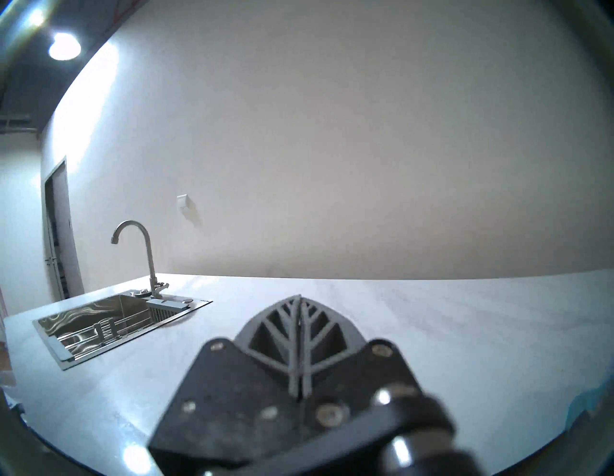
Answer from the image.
Between point x=330, y=261 and point x=124, y=145, what's closest to the camera?
Point x=330, y=261.

Give the depth of point x=90, y=147 relative to the camera. Measure in centimetres.
164.4 cm.

How far back from the lens is point x=234, y=178 (centimetres)?
110.8 cm.

Camera-to-point x=204, y=43 range (centimetres)?
107.8 cm.

Say how far point x=330, y=261 is from point x=90, y=147. Measure in centimetres.
219.2 cm.

